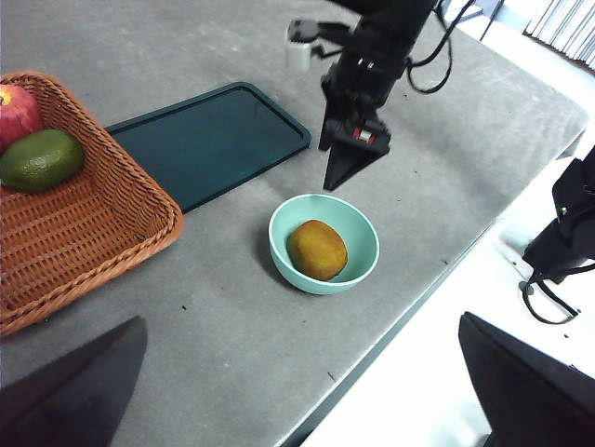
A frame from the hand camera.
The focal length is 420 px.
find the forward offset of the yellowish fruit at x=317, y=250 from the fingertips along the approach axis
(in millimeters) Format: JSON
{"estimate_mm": 306}
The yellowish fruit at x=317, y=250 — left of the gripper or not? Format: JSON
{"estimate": false}
